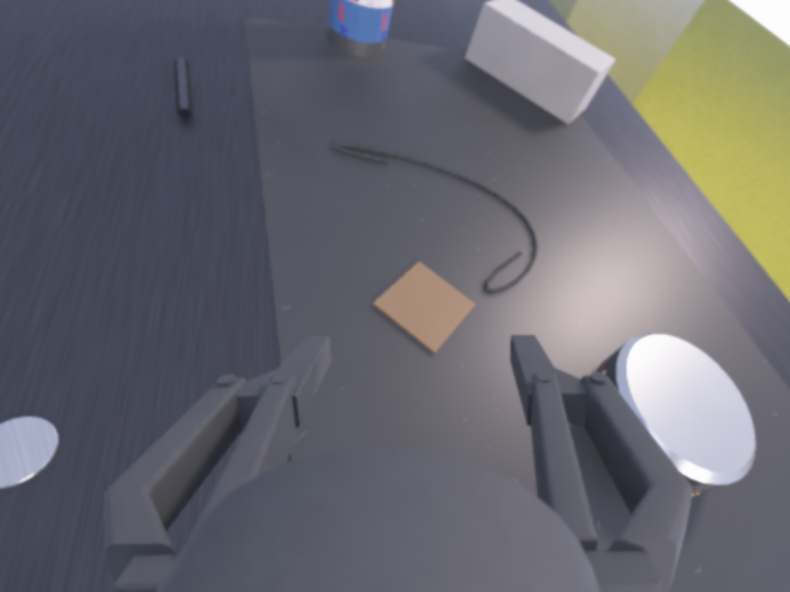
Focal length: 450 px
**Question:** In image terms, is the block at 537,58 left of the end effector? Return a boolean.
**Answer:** False

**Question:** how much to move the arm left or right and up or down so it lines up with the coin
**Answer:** 0.15 m left, 0.04 m down.

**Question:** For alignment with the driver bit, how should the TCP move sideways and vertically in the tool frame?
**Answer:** 0.18 m left, 0.10 m up.

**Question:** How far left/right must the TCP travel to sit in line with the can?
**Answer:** 0.14 m right.

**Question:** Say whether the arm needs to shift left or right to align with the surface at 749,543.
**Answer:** Right.

